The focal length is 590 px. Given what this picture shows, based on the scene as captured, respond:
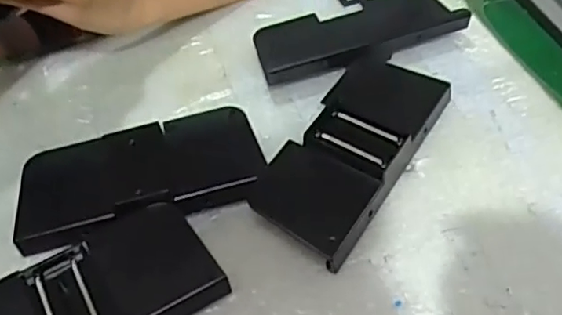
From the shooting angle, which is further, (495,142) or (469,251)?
(495,142)

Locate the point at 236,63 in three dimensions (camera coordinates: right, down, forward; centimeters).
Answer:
(-3.6, -7.7, 48.7)

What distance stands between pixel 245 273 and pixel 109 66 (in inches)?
9.37

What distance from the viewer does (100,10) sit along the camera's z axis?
1.410ft

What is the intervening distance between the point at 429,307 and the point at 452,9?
0.26 meters

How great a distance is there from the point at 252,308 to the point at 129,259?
7.8cm

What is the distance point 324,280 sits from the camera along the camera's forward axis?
1.169ft

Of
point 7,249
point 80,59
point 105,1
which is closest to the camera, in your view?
point 7,249

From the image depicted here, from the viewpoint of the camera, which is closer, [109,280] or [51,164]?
[109,280]

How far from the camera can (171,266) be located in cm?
35.3

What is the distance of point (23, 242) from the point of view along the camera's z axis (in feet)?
1.24

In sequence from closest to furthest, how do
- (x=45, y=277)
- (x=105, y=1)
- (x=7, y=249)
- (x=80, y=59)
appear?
(x=45, y=277) < (x=7, y=249) < (x=105, y=1) < (x=80, y=59)

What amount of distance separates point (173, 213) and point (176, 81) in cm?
14.4

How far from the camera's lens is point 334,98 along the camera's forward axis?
416 mm

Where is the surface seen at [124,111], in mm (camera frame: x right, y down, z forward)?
(-121, -36, 460)

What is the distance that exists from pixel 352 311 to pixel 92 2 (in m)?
0.28

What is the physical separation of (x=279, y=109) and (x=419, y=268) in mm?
165

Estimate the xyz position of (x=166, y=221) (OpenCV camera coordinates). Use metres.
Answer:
(-0.072, 0.040, 0.371)

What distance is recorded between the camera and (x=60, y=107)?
1.542 ft

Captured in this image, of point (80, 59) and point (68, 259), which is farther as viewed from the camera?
point (80, 59)

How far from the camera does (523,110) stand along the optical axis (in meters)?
0.43

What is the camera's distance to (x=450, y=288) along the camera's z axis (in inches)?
13.57

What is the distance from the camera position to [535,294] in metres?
0.34
